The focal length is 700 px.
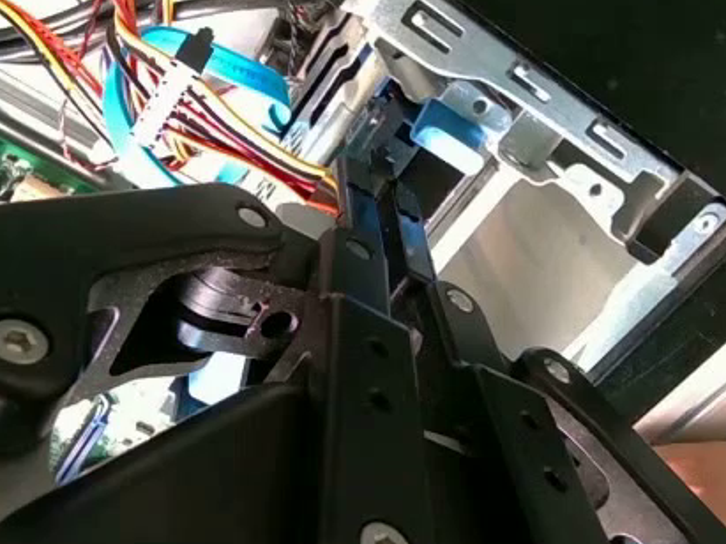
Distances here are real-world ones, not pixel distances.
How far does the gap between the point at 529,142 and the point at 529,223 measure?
9.8cm

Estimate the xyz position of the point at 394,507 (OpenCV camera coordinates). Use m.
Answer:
(0.003, 0.024, 0.071)

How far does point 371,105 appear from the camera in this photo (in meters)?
0.164

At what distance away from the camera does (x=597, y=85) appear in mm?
137

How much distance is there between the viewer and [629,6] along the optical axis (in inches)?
5.12

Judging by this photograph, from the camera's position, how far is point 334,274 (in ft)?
0.369

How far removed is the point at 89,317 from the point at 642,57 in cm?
11.1

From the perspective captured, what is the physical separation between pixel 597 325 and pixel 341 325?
0.329ft

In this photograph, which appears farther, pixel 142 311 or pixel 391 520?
pixel 142 311

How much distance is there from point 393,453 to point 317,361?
19 mm

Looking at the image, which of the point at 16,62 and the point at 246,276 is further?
the point at 16,62

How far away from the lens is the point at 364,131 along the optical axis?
0.537ft

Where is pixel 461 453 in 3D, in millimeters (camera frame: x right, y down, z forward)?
(13, 24, 96)

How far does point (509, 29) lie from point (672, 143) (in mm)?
43

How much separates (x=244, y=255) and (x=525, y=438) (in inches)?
1.89

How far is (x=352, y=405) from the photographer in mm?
82

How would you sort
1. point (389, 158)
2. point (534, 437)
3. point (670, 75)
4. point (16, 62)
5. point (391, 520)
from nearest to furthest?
point (391, 520) < point (534, 437) < point (670, 75) < point (389, 158) < point (16, 62)

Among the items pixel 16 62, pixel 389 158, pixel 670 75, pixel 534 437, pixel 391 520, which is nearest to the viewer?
pixel 391 520

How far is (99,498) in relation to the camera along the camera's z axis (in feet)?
0.210

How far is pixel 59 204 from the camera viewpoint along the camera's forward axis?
0.089 metres

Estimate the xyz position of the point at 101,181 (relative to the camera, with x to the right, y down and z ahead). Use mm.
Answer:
(-117, -41, 306)

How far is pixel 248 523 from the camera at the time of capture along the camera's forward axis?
0.229 ft

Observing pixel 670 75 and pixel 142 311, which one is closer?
pixel 142 311
